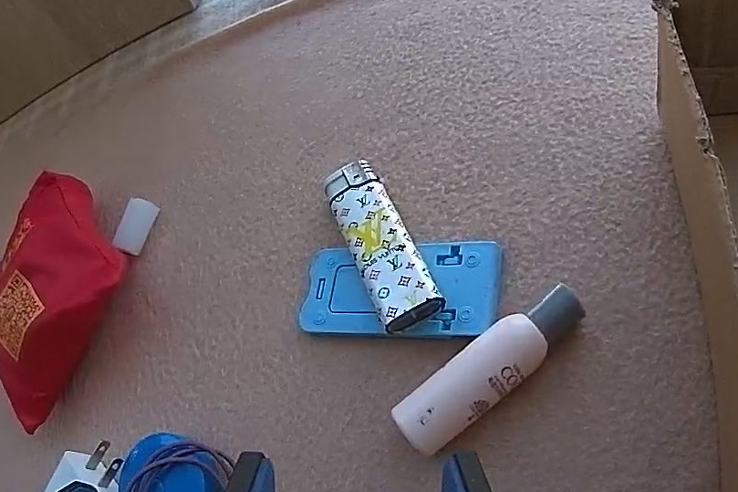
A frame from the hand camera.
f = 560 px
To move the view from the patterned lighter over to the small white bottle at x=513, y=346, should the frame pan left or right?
right

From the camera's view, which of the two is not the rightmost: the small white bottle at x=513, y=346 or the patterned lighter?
the patterned lighter

